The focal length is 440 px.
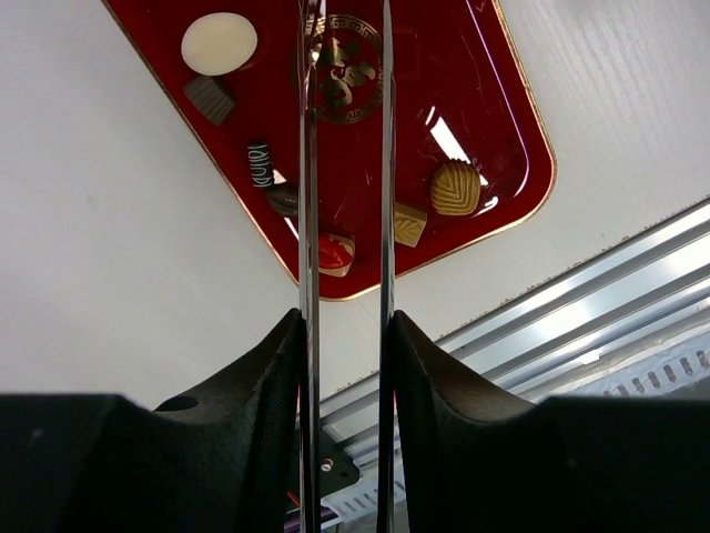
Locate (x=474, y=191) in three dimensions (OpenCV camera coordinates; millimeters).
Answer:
(66, -43, 245)

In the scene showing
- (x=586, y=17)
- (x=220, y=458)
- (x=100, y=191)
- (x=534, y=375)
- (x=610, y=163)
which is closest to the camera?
(x=220, y=458)

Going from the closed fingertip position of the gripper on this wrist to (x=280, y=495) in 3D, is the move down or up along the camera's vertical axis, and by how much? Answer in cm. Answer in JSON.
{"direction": "down", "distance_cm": 2.9}

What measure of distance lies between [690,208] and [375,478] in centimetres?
31.1

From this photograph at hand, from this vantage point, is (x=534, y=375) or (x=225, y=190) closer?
(x=225, y=190)

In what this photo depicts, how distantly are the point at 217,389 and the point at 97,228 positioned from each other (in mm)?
265

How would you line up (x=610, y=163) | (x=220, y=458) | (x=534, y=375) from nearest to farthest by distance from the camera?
(x=220, y=458), (x=610, y=163), (x=534, y=375)

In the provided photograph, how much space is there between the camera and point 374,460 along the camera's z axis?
0.372 metres

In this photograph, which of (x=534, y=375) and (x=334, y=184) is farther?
(x=534, y=375)

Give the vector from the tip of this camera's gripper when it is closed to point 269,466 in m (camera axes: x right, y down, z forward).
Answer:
(-0.012, 0.017, -0.073)

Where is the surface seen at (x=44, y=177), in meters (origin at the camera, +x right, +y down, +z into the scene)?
(-0.203, -0.060, 0.281)

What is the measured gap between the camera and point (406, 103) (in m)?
0.242

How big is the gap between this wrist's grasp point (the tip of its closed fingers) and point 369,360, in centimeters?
18.5

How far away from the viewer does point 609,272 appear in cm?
27.9

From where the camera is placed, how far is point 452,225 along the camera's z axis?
0.873 ft

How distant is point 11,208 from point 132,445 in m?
0.341

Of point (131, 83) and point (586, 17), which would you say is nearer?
point (586, 17)

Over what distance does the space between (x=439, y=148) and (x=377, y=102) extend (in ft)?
0.144

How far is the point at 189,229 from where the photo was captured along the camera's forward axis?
290 millimetres

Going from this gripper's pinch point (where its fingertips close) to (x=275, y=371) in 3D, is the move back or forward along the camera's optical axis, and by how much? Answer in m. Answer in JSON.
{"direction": "back", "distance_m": 0.055}

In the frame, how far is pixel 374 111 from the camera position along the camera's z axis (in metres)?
0.245

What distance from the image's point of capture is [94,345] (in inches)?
13.52

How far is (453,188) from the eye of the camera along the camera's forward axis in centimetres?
24.5

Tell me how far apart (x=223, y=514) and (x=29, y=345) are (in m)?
0.381

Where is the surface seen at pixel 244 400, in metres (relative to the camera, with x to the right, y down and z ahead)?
(-0.019, 0.023, 0.076)

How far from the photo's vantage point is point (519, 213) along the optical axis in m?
0.248

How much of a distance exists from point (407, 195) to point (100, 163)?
19.5cm
